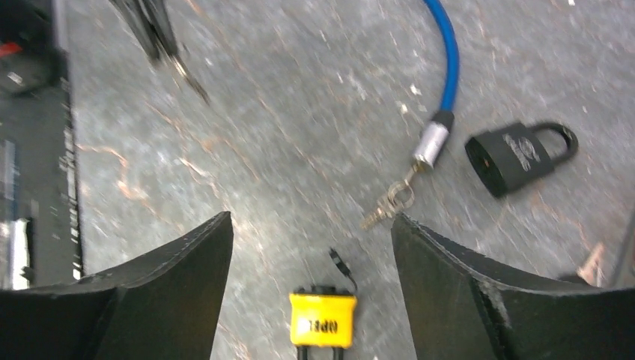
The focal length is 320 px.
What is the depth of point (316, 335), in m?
0.23
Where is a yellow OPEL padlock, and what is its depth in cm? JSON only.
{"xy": [323, 304], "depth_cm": 23.3}
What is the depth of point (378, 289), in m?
0.26
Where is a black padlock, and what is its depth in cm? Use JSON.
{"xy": [510, 159], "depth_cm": 25.9}
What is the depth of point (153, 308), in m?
0.08
